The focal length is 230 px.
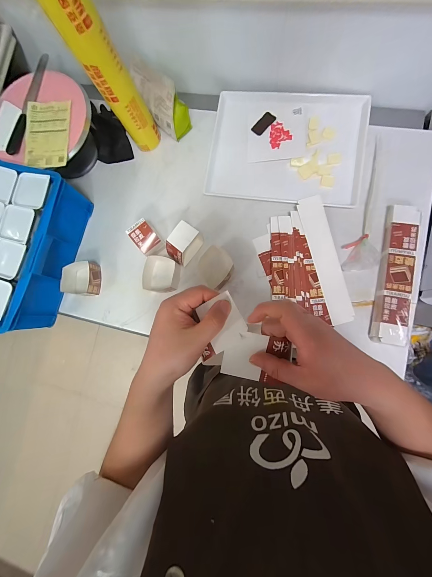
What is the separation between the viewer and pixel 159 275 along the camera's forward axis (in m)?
0.693

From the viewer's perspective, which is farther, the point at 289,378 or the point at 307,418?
the point at 307,418

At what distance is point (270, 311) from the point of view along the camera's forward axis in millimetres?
242

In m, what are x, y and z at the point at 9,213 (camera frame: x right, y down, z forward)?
(-0.531, -0.193, 0.599)

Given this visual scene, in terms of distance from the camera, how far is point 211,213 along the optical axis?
694 millimetres

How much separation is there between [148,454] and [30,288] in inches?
20.49

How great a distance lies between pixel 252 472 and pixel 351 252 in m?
0.571

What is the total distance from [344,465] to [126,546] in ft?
0.697

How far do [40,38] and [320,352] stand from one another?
1.129 metres

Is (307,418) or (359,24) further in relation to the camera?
(359,24)

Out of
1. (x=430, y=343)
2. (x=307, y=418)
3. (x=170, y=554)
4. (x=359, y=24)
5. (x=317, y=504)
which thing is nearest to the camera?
(x=170, y=554)

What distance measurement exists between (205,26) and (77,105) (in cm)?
39.4

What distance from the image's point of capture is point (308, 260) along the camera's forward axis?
618mm

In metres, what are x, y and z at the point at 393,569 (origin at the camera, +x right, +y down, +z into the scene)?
(0.126, 0.199, 0.165)

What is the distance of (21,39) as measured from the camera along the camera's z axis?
2.321 ft

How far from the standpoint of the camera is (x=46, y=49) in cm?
72.2

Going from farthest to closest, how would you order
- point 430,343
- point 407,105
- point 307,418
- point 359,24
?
1. point 430,343
2. point 407,105
3. point 359,24
4. point 307,418

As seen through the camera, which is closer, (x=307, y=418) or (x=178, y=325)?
(x=178, y=325)

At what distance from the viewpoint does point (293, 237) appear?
62.4 cm

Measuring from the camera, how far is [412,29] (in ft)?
1.777

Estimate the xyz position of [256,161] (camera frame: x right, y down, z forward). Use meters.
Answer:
(0.120, -0.374, 0.688)

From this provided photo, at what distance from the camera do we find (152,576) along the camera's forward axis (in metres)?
0.163

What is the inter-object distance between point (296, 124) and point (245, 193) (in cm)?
23.7
